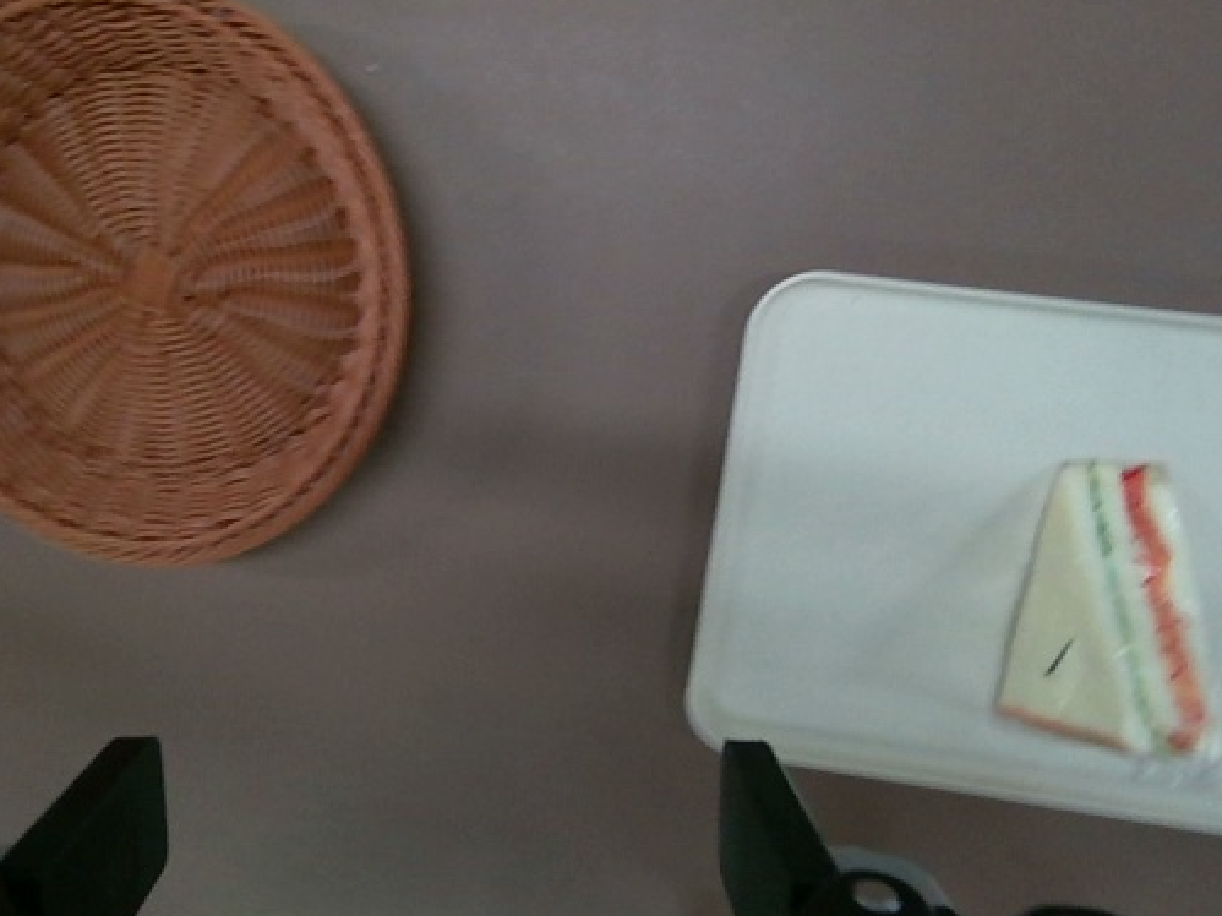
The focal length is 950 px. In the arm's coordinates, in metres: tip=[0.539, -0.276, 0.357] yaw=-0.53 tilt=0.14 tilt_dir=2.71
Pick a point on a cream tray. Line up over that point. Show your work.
Cream tray: at (858, 483)
Where the gripper would land: (588, 425)
Error right in the image: about 0.141 m
Error up in the image: about -0.029 m
Image right, in the arm's axes = (cos(yaw), sin(yaw)) = (cos(-0.53), sin(-0.53)) = (0.863, -0.506)
Image up, in the arm's axes = (-sin(yaw), cos(yaw)) = (0.506, 0.863)
Move = error right * image right + error up * image up = 0.141 * (0.863, -0.506) + (-0.029) * (0.506, 0.863) = (0.107, -0.096) m
Goal = tip + move = (0.539, -0.276) + (0.107, -0.096) = (0.646, -0.372) m
Distance to move = sqrt(0.107^2 + (-0.096)^2) = 0.144 m
Lined up already (within 0.02 m)? 0.144 >= 0.02, so no
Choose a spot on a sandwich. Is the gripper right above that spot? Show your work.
Sandwich: at (1115, 611)
Where the gripper would land: (588, 425)
Error right in the image: about 0.246 m
Error up in the image: about -0.074 m
Image right, in the arm's axes = (cos(yaw), sin(yaw)) = (cos(-0.53), sin(-0.53)) = (0.863, -0.506)
Image up, in the arm's axes = (-sin(yaw), cos(yaw)) = (0.506, 0.863)
Move = error right * image right + error up * image up = 0.246 * (0.863, -0.506) + (-0.074) * (0.506, 0.863) = (0.175, -0.188) m
Goal = tip + move = (0.539, -0.276) + (0.175, -0.188) = (0.714, -0.464) m
Distance to move = sqrt(0.175^2 + (-0.188)^2) = 0.257 m
Lined up (within 0.02 m)? 0.257 >= 0.02, so no
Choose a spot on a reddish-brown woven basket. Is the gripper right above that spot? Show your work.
Reddish-brown woven basket: at (135, 260)
Where the gripper would land: (588, 425)
Error right in the image: about -0.243 m
Error up in the image: about 0.090 m
Image right, in the arm's axes = (cos(yaw), sin(yaw)) = (cos(-0.53), sin(-0.53)) = (0.863, -0.506)
Image up, in the arm's axes = (-sin(yaw), cos(yaw)) = (0.506, 0.863)
Move = error right * image right + error up * image up = -0.243 * (0.863, -0.506) + 0.090 * (0.506, 0.863) = (-0.164, 0.201) m
Goal = tip + move = (0.539, -0.276) + (-0.164, 0.201) = (0.375, -0.075) m
Distance to move = sqrt((-0.164)^2 + 0.201^2) = 0.259 m
Lined up (within 0.02 m)? 0.259 >= 0.02, so no
